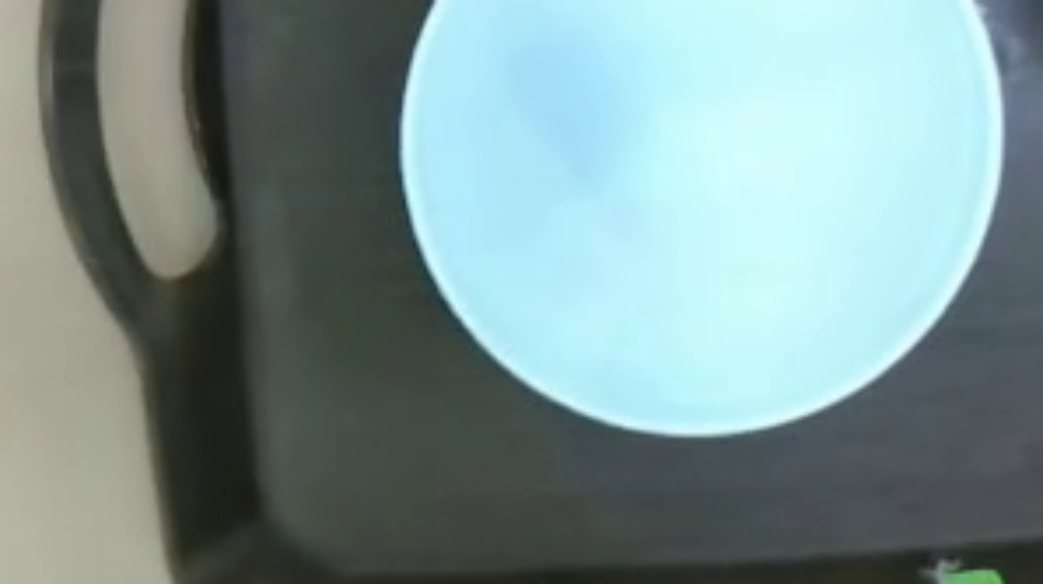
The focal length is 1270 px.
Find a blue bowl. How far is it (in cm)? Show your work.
Position in the image: (701, 96)
Edge pixels: (400, 136), (999, 136)
Span in the image = 999 − 400 = 599 px
Real span ≈ 13.2 cm
Distance from the camera = focal length × real span ÷ span in the image = 1270 × 13.2 ÷ 599 = 28.0 cm
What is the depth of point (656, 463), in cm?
31.0
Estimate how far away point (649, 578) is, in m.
0.314
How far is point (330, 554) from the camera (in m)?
0.310
